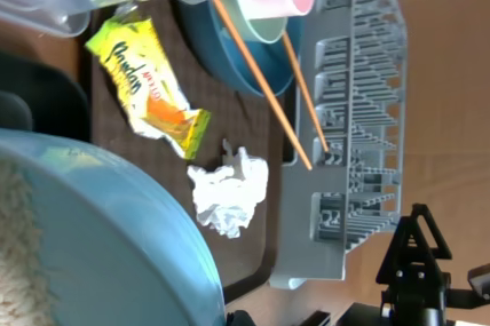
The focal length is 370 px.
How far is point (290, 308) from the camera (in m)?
0.591
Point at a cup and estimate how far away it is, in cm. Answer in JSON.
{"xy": [257, 30], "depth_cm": 34.8}
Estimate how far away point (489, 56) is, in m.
0.866
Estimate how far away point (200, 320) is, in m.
0.071
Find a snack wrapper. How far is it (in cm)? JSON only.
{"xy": [125, 46], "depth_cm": 24.9}
